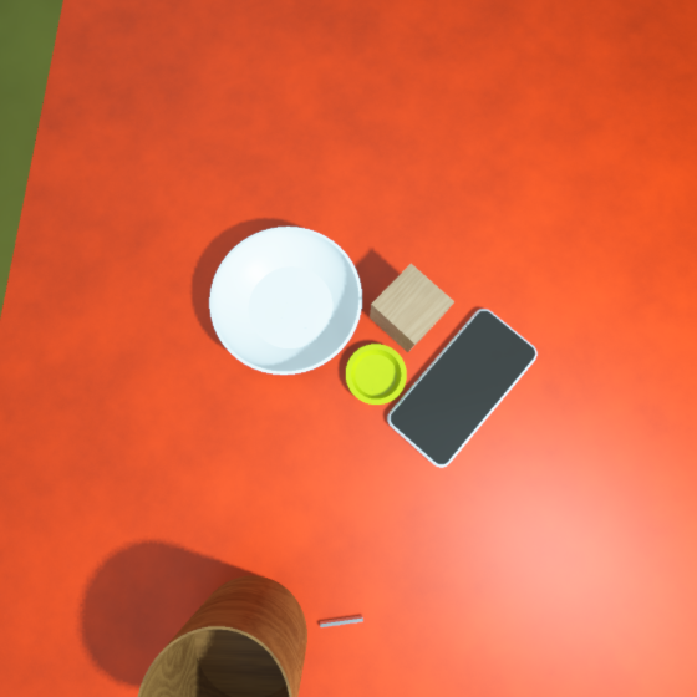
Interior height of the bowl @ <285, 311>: 0.029 m
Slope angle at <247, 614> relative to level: 89°
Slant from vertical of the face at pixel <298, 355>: 54°
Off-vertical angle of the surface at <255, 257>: 45°
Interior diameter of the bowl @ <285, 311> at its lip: 0.128 m
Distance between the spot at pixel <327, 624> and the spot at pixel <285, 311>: 0.272 m
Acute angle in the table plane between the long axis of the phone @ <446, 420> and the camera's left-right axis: 48°
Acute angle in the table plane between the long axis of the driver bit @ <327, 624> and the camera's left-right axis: 8°
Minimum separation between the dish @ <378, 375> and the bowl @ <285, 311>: 0.016 m
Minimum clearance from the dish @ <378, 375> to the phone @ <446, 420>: 0.005 m
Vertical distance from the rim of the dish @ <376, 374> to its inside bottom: 0.008 m
